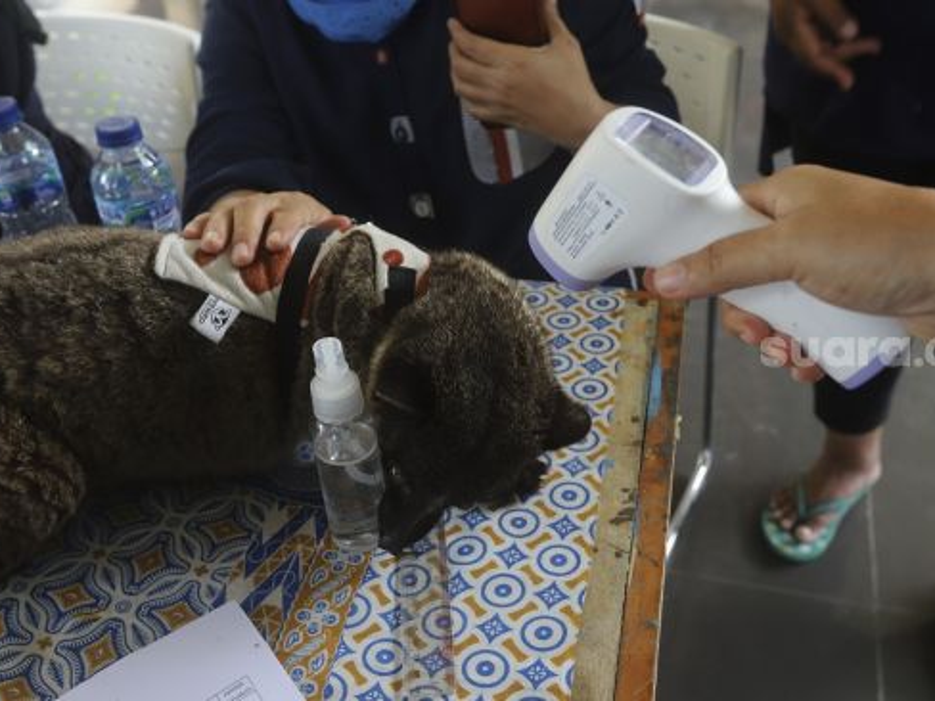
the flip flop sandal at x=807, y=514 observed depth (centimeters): 158.3
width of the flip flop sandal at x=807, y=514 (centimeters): 11.0
